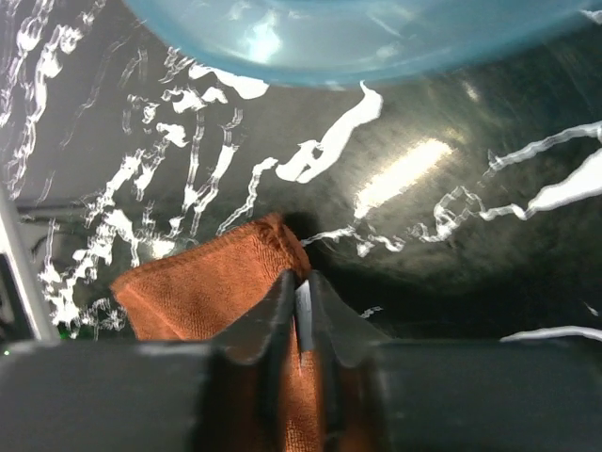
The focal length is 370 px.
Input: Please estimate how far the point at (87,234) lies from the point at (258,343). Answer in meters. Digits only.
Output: 0.236
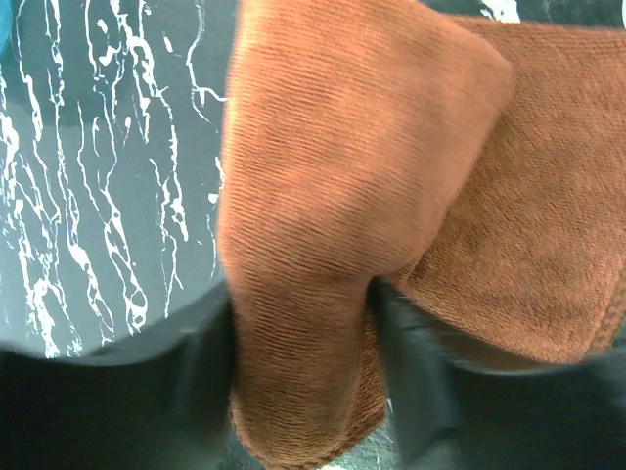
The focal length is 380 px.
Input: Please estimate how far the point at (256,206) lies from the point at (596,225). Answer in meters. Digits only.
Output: 0.108
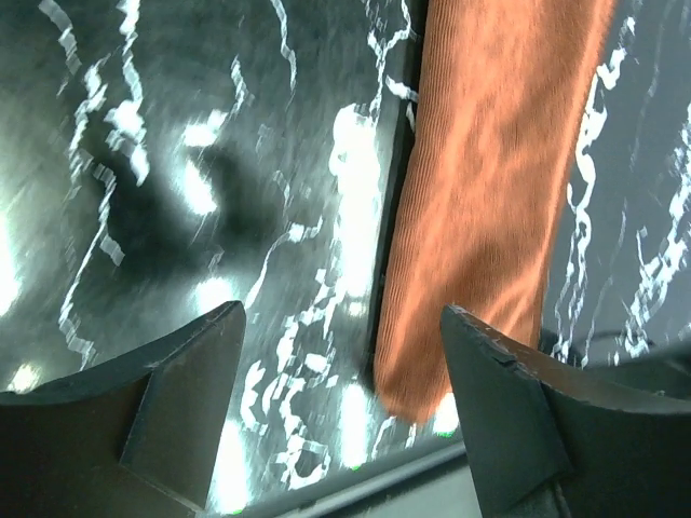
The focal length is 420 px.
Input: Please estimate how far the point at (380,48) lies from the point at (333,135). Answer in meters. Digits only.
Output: 0.044
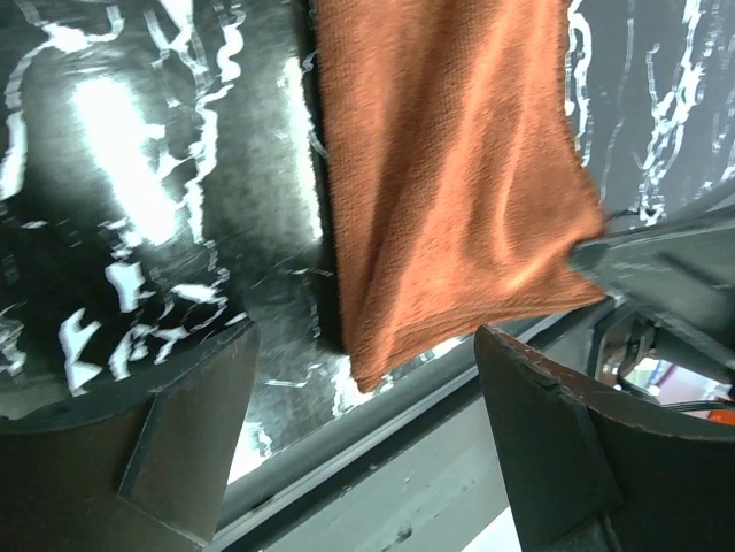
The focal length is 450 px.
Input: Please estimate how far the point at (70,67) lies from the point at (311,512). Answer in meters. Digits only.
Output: 0.189
